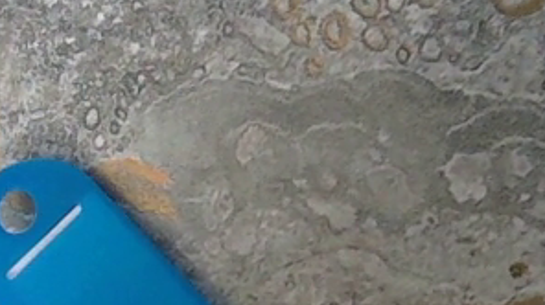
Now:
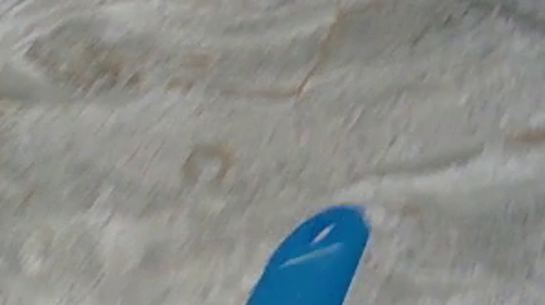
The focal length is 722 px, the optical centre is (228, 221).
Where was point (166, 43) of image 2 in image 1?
out of view
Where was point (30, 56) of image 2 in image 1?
out of view
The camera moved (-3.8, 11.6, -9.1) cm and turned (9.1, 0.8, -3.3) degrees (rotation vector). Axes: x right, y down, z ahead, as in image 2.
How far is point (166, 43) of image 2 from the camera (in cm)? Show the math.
In image 1: out of view, so can't triangulate
Depth ≈ 20.7 cm
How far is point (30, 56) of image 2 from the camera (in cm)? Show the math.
In image 1: out of view, so can't triangulate
Depth ≈ 22.2 cm
